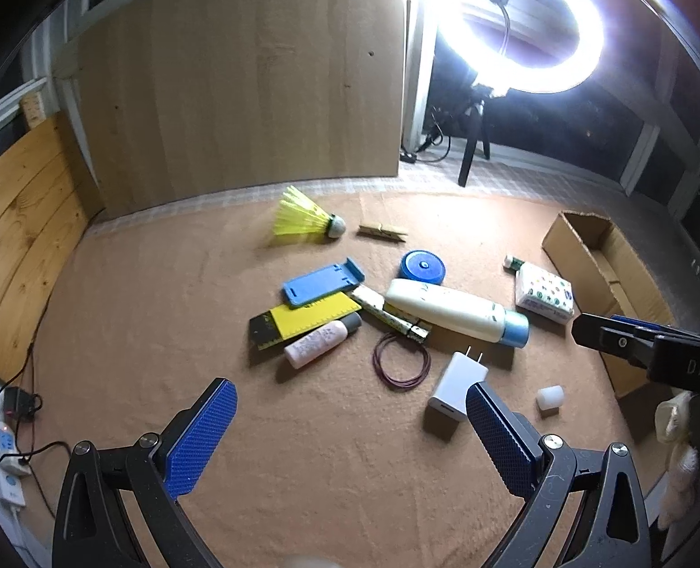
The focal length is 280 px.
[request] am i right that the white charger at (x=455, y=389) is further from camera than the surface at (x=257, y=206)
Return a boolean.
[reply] false
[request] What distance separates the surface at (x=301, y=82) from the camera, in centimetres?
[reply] 32.0 cm
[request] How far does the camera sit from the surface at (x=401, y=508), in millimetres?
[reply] 155 mm
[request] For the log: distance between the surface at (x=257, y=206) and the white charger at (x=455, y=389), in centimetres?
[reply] 34.2 cm
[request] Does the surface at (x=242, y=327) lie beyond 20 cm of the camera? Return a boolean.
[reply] true
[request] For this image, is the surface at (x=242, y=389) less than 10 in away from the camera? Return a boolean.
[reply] true
